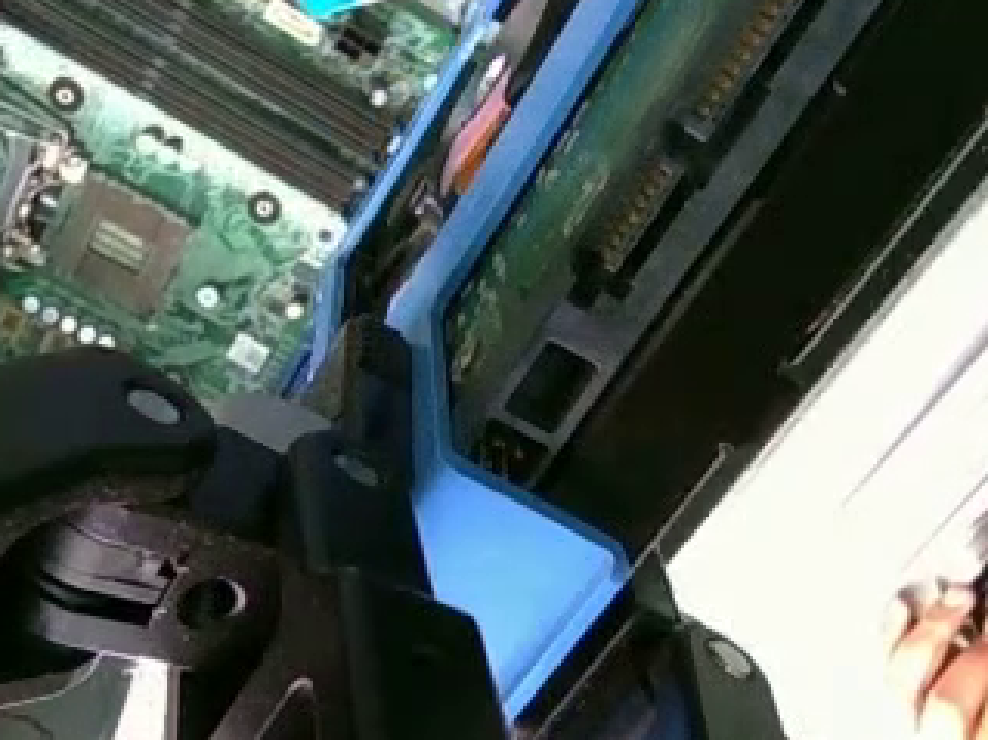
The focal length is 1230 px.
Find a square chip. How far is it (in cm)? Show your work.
Position in the image: (122, 239)
Edges: (66, 219), (171, 272)
Size in the image = √((171 − 66)² + (272 − 219)²) = 118 px
True size ≈ 4.0 cm
Distance from the camera = focal length × true size / size in the image = 1230 × 4.0 / 118 = 41.7 cm
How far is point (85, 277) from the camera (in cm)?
43.4
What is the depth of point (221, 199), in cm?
42.1
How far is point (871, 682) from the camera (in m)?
0.54
